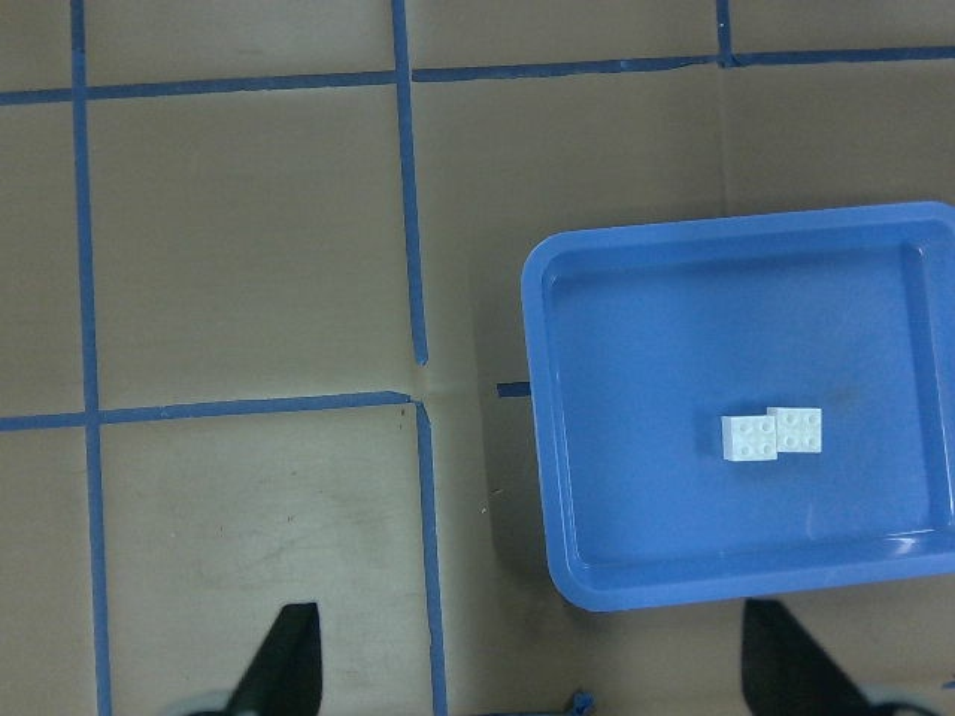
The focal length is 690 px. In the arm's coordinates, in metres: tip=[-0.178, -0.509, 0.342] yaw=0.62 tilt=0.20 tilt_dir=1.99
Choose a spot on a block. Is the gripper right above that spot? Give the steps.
Block: pixel (748, 436)
Where the gripper would land: (484, 476)
Gap right in the picture: about 0.188 m
Gap up in the picture: about 0.027 m
Picture right, in the arm's axes = (cos(yaw), sin(yaw)) = (cos(0.62), sin(0.62)) = (0.814, 0.581)
Picture up, in the arm's axes = (-sin(yaw), cos(yaw)) = (-0.581, 0.814)
Move = gap right * picture right + gap up * picture up = 0.188 * (0.814, 0.581) + 0.027 * (-0.581, 0.814) = (0.137, 0.131) m
Target = tip + move = (-0.178, -0.509) + (0.137, 0.131) = (-0.041, -0.378) m
Length of the move = sqrt(0.137^2 + 0.131^2) = 0.190 m
Lined up (within 0.02 m)? 0.190 >= 0.02, so no
